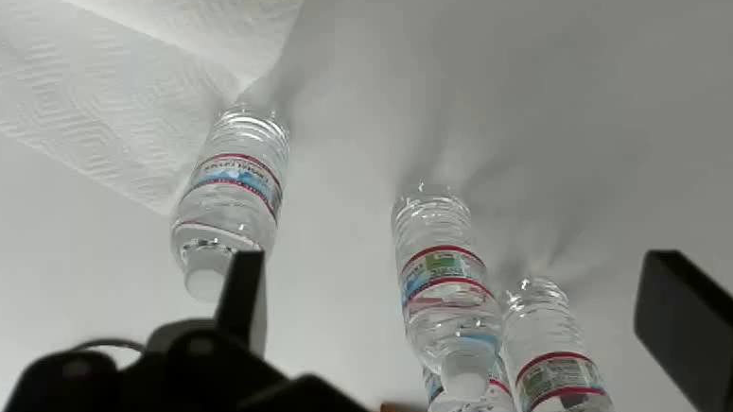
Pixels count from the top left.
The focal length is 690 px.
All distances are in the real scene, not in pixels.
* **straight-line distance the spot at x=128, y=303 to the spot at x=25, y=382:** 58.4cm.
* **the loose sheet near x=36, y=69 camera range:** 52.0cm.
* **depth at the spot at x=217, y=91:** 52.9cm.
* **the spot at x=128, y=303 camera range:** 65.4cm.
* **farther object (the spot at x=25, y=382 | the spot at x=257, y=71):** The spot at x=257, y=71.
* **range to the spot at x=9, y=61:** 51.7cm.
